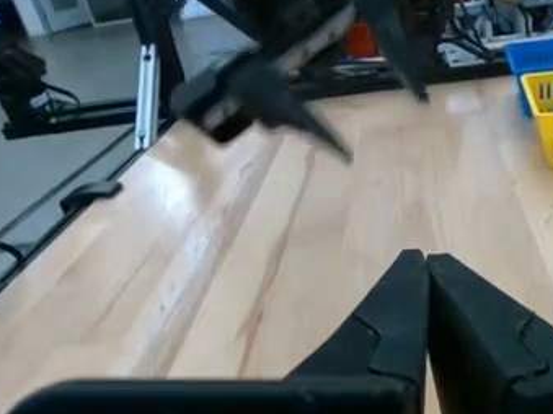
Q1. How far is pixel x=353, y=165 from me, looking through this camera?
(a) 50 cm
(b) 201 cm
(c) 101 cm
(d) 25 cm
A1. a

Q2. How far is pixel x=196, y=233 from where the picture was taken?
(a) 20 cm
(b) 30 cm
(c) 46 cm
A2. c

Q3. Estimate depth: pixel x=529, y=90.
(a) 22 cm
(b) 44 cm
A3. b

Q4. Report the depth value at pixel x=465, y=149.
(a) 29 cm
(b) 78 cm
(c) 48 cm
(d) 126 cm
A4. c

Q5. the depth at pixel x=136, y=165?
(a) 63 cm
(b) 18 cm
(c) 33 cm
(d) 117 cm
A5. a

